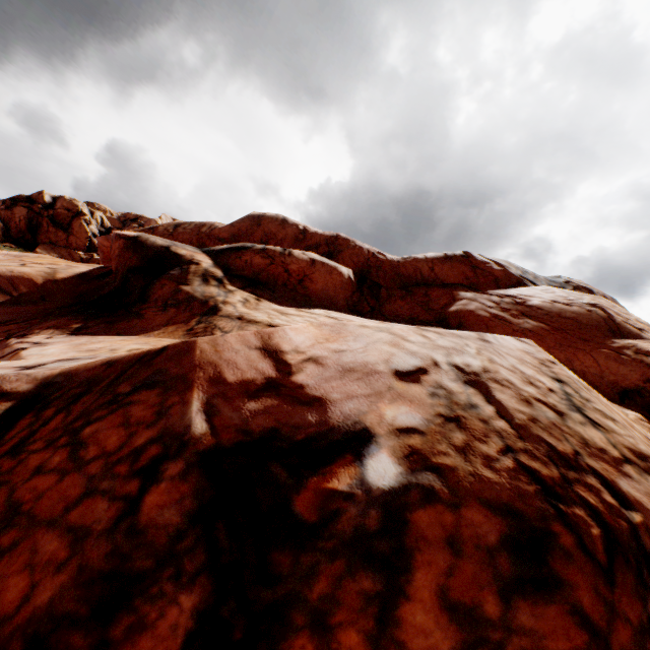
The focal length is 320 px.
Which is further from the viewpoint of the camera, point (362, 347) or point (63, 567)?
point (362, 347)

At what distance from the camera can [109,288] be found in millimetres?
13727

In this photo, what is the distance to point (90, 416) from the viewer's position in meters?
3.65

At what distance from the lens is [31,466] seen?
10.8 ft

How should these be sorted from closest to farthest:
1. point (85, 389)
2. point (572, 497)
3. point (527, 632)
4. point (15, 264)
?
point (527, 632)
point (572, 497)
point (85, 389)
point (15, 264)

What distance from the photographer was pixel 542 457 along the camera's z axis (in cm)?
338

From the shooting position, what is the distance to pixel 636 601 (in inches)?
105

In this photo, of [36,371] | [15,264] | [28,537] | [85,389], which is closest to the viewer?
[28,537]

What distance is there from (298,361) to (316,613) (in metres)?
2.61

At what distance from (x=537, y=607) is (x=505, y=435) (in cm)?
149

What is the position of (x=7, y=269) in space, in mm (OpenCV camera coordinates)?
(-12772, -2227, 13078)

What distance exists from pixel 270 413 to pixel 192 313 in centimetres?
804

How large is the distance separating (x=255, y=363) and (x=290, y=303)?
9.51m

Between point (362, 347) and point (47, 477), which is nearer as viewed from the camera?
point (47, 477)

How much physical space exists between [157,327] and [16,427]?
5.99 m

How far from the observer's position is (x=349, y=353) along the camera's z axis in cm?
479

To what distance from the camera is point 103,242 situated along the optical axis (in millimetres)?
22969

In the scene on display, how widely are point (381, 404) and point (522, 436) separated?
157 cm

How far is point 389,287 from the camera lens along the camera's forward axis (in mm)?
17609

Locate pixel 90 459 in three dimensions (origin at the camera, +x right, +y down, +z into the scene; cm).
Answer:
(-224, 129, 311)

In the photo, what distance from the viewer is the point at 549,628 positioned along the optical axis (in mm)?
2449

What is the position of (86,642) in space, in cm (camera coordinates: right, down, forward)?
(-172, 230, 235)

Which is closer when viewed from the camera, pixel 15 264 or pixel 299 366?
pixel 299 366
